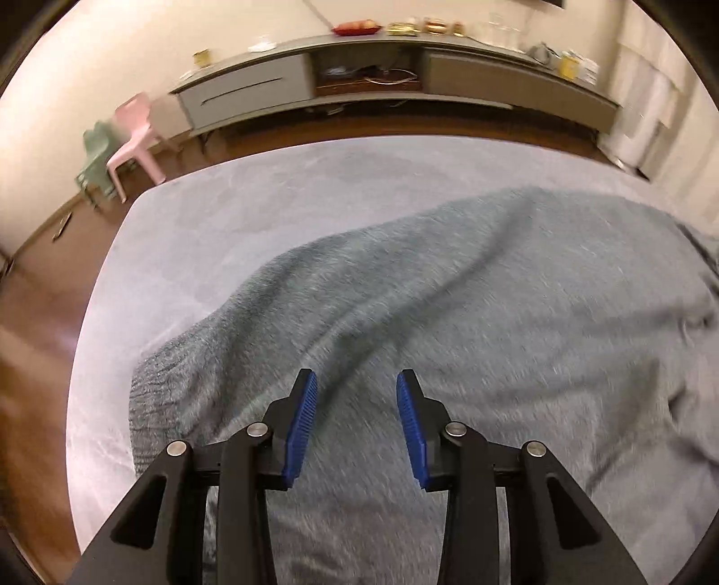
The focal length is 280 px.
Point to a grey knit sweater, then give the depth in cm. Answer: (472,315), 17 centimeters
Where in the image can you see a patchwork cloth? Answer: I don't see any patchwork cloth in this image.
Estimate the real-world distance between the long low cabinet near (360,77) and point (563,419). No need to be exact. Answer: About 147 centimeters
